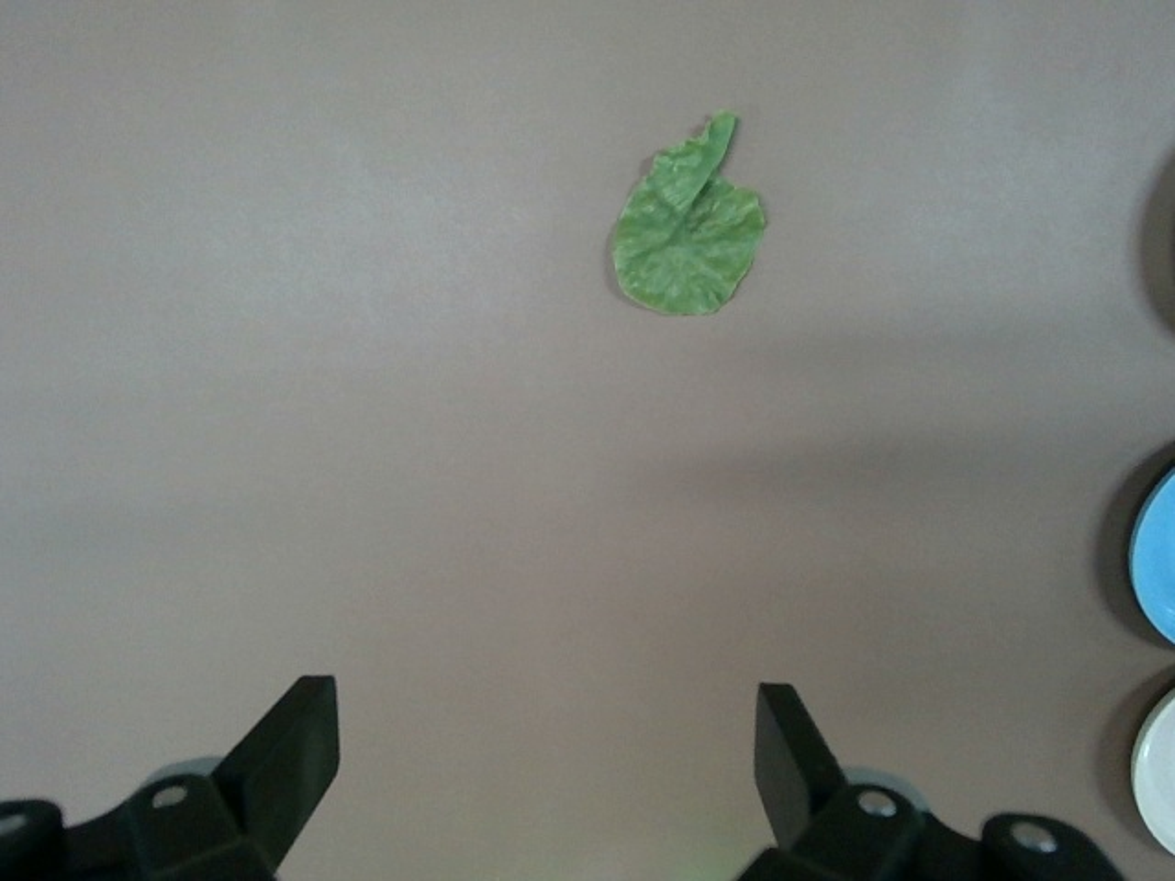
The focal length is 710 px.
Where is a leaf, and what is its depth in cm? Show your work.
Location: (687, 237)
Edge pixels: (642, 180), (753, 252)
Size in pixels = √((753 − 642)² + (252 − 180)²) = 132 px
Real size ≈ 9.9 cm
Depth = focal length × real size / size in pixels = 710 × 9.9 / 132 = 53.2 cm
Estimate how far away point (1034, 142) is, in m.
0.515
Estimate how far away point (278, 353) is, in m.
0.565
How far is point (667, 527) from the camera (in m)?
0.585
